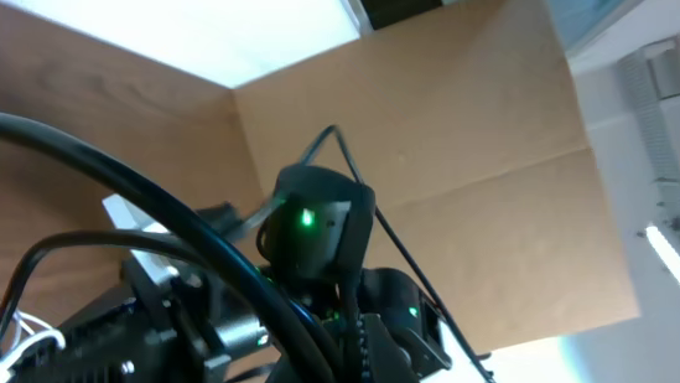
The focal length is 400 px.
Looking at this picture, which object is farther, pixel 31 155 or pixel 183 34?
pixel 183 34

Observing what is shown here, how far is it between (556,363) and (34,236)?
3.667 m

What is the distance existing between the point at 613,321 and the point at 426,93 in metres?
0.673

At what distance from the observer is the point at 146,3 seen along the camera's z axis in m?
0.573

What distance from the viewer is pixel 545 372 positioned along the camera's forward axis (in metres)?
3.197

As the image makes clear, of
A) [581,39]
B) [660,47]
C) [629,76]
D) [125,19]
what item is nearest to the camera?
[125,19]

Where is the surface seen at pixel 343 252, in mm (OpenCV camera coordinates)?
(2, 39, 260)

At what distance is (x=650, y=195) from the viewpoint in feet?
9.851

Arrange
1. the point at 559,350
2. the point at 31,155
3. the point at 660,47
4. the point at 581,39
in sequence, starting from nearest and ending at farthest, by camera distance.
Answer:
the point at 31,155 < the point at 581,39 < the point at 660,47 < the point at 559,350

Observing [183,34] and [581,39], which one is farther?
[581,39]

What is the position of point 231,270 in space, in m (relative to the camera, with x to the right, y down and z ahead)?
(-0.019, 0.014, 0.069)

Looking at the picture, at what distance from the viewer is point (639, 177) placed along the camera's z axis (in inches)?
118.55

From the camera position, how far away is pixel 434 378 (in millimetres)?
284

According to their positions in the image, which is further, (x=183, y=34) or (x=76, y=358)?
(x=183, y=34)

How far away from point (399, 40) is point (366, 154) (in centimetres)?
27.5

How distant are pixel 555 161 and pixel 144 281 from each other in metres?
0.893

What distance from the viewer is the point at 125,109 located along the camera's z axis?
0.636 m

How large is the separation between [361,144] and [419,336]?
28.40 inches

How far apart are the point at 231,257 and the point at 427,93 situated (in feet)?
3.016

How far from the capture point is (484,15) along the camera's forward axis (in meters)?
0.888

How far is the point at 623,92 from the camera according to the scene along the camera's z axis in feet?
9.846

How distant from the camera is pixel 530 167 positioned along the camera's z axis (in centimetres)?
90.0

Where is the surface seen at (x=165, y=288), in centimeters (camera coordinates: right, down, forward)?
(-10.2, 5.7, 23.5)
